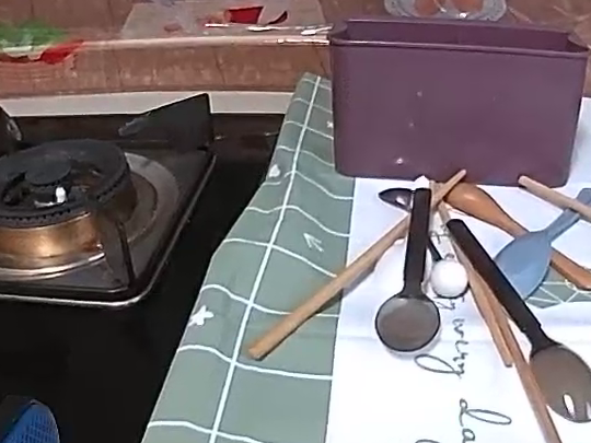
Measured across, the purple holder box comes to 0.18 meters.
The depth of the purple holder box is 0.47 meters.
